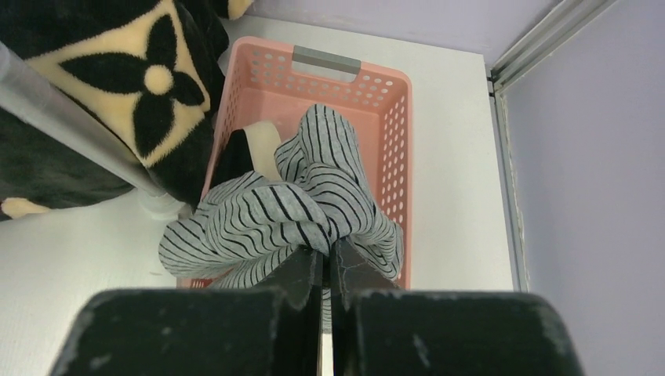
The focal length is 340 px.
### What's the depth of the spot at pixel 431,20 in this frame? Tell me briefly.
The camera sees the spot at pixel 431,20 at a depth of 49.5 cm.

### Compute the depth of the spot at pixel 63,194 in camera coordinates. Tell me briefly.
The depth of the spot at pixel 63,194 is 32.3 cm.

### So is the spot at pixel 629,276 further from the camera than 20 cm, would you say?
yes

